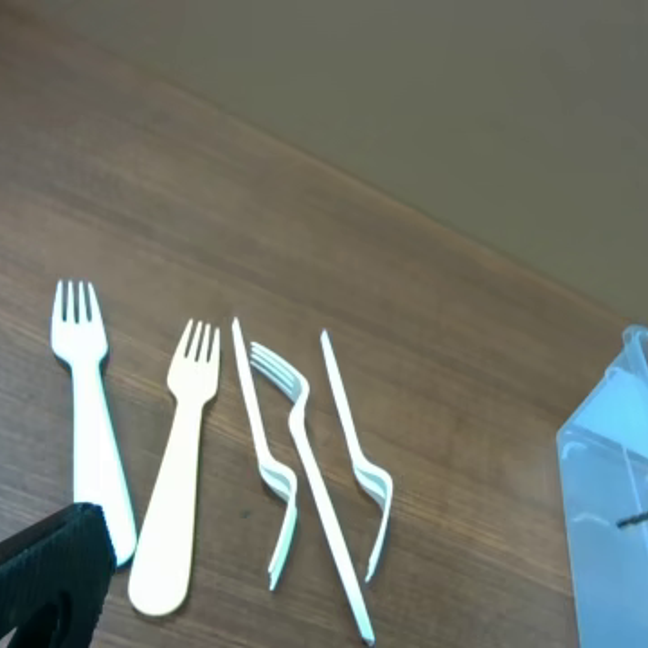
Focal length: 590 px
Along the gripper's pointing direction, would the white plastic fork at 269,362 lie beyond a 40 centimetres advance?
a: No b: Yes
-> a
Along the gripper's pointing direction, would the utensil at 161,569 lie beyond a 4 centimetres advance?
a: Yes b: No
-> a
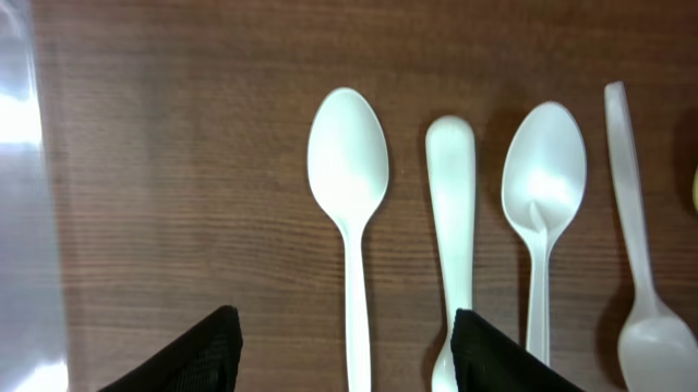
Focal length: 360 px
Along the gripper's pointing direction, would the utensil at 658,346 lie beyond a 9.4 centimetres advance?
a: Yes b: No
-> b
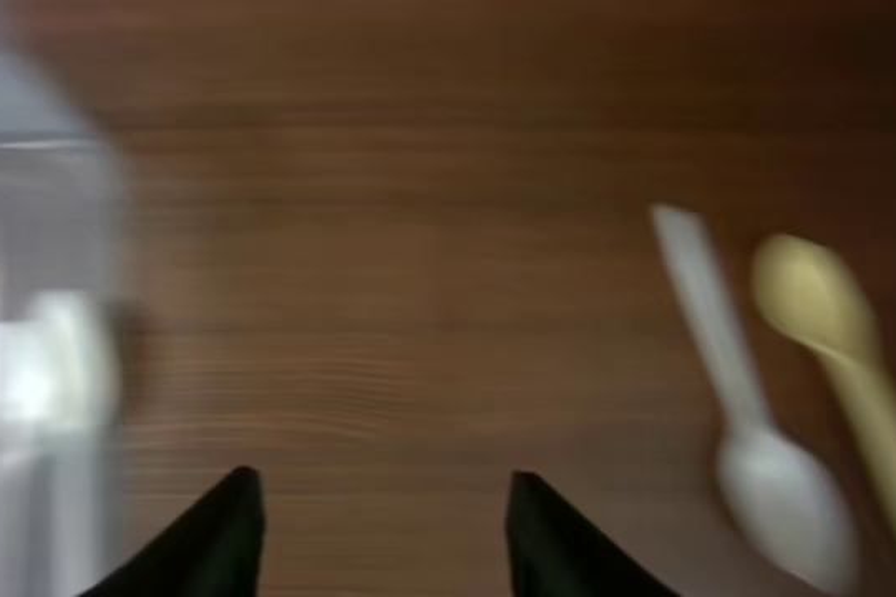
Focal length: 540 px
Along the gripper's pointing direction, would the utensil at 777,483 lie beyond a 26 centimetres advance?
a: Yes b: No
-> b
